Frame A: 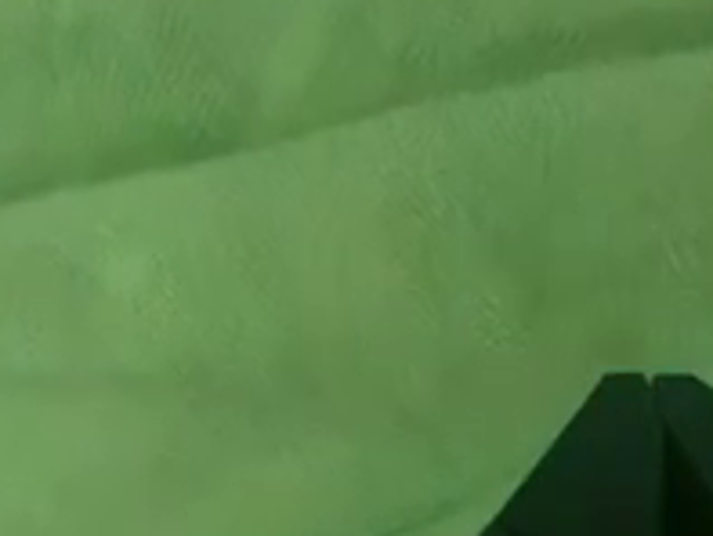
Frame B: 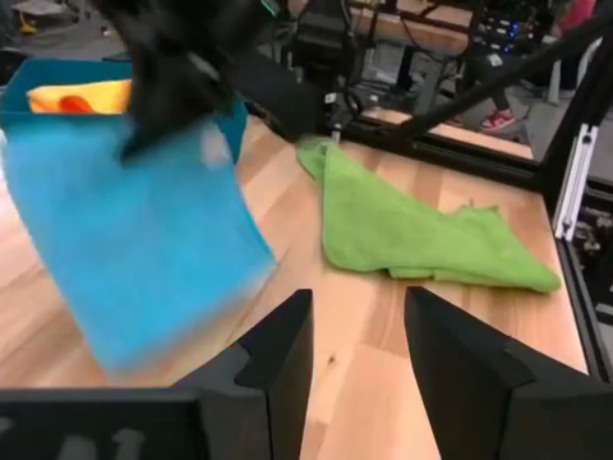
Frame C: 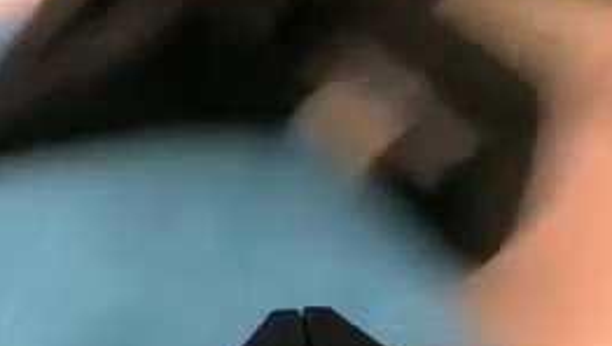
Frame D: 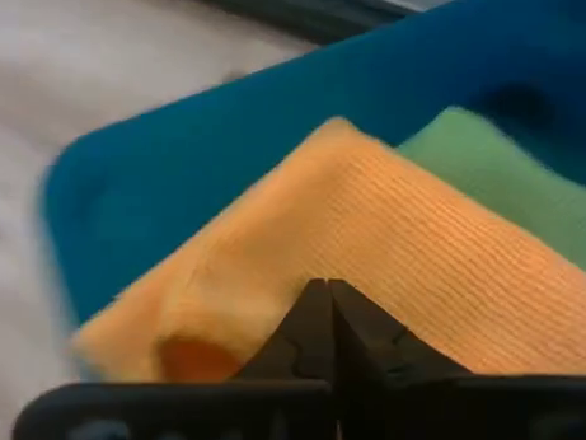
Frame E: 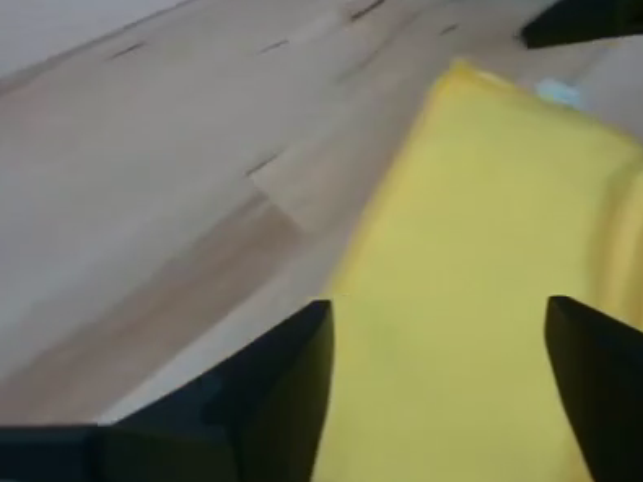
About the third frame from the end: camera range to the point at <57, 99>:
16.9 cm.
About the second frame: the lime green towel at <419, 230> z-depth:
43.0 cm.
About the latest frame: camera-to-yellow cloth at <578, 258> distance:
20.0 cm.
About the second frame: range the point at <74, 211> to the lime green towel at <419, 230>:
31.4 cm.
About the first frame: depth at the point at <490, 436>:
18.2 cm.
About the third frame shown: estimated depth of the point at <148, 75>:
17.3 cm.
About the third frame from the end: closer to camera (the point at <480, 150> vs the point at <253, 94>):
The point at <480, 150>.
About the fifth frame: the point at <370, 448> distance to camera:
15.8 cm.
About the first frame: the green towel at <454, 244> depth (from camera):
17.2 cm.
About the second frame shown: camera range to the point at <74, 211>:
24.5 cm.
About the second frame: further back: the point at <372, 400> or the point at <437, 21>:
The point at <437, 21>.
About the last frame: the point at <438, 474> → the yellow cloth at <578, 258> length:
10.2 cm.
